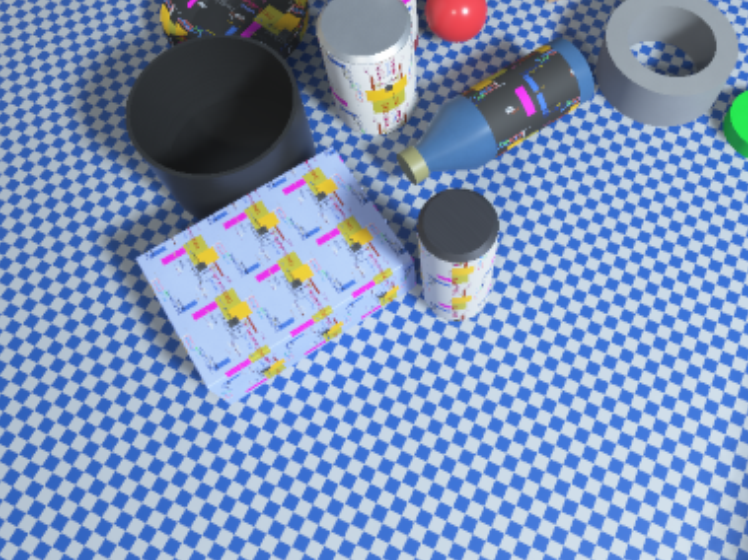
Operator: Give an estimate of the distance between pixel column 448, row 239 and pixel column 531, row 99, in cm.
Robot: 19
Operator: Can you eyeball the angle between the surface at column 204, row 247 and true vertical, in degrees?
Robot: 90
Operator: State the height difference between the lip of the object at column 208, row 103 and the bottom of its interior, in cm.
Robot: 8
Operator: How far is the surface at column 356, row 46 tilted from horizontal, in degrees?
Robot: 2
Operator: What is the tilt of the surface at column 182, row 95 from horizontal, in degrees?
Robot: 89
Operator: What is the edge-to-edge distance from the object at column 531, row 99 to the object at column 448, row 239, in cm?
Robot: 6
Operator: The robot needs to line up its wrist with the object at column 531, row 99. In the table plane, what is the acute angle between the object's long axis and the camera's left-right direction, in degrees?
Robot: 33
